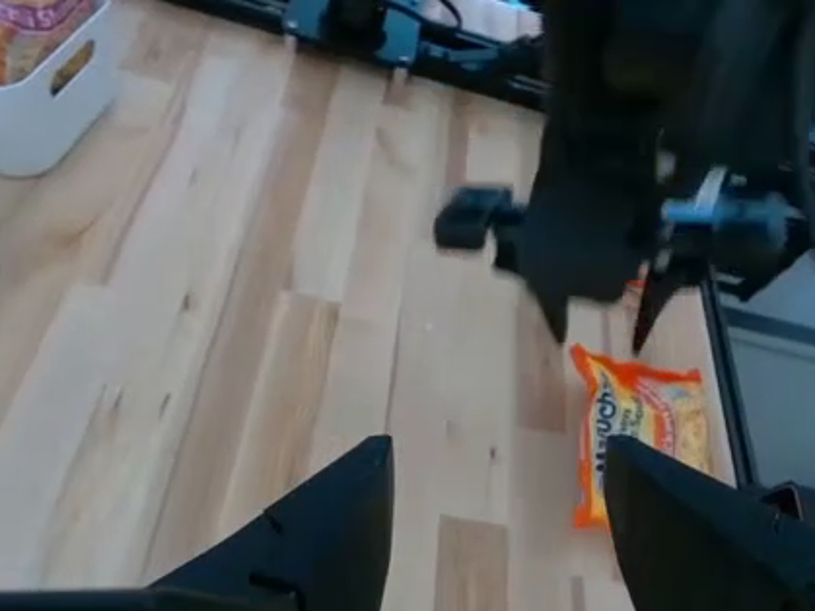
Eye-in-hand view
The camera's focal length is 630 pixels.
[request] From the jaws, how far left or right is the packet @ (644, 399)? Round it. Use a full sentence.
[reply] The left/right gap between the gripper fingers and the packet @ (644, 399) measures 13 cm to the right.
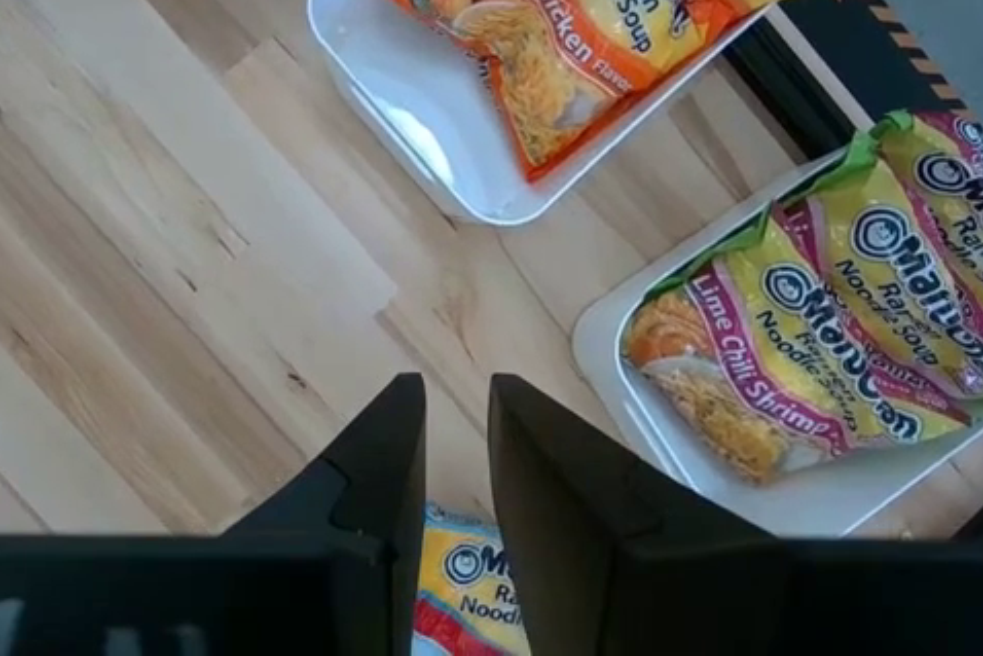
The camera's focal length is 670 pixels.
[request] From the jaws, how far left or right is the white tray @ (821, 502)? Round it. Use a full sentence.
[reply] The left/right gap between the gripper fingers and the white tray @ (821, 502) measures 19 cm to the right.
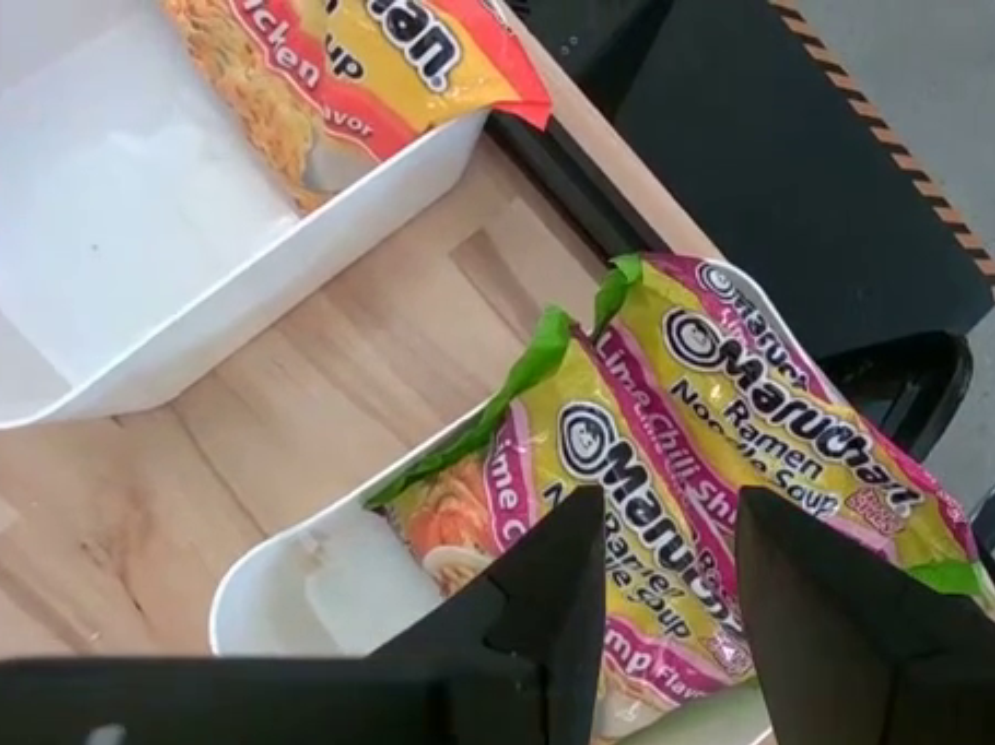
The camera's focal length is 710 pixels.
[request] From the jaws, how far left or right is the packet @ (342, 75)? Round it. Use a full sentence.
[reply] The left/right gap between the gripper fingers and the packet @ (342, 75) measures 9 cm to the left.
